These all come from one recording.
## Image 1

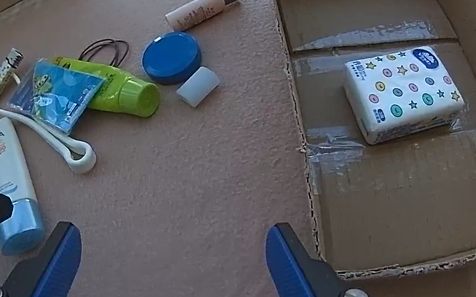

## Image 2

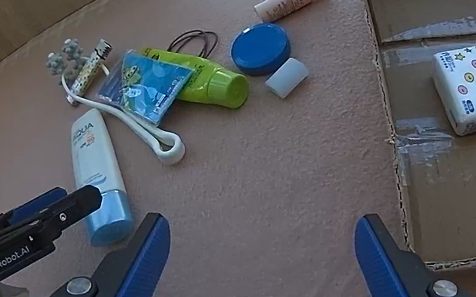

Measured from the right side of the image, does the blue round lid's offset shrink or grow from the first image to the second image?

shrink

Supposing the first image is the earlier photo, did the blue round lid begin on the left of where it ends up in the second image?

yes

